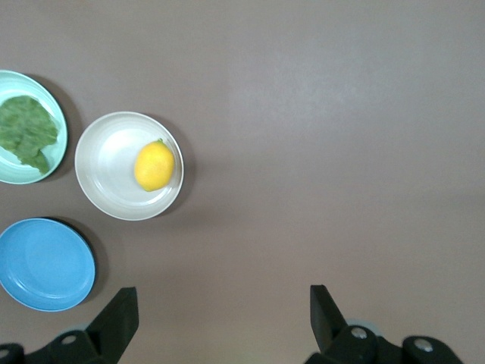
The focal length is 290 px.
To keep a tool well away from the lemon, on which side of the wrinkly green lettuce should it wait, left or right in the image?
Left
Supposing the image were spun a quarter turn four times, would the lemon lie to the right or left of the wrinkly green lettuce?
Right
